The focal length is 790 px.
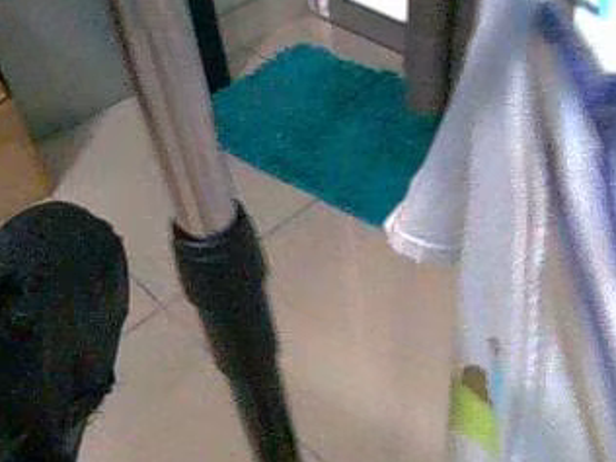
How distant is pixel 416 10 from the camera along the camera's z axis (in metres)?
1.201

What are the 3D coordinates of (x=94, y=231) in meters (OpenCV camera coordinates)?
(-0.026, 0.000, 0.097)

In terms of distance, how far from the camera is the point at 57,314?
8.0 cm

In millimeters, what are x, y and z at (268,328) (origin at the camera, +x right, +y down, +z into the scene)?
(-15, 37, 308)

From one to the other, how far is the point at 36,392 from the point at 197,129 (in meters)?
0.171

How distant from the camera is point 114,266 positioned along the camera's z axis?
96 millimetres

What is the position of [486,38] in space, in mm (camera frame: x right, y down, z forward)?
(67, -73, 288)

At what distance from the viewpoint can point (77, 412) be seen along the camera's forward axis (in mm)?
82

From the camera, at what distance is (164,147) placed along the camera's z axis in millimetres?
239

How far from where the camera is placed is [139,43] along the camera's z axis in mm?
214

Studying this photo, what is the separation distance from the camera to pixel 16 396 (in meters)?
0.073

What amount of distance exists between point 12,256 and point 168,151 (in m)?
0.162

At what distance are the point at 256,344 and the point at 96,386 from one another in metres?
0.222

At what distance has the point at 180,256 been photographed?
0.907 feet

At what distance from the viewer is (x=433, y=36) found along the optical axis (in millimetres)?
1212
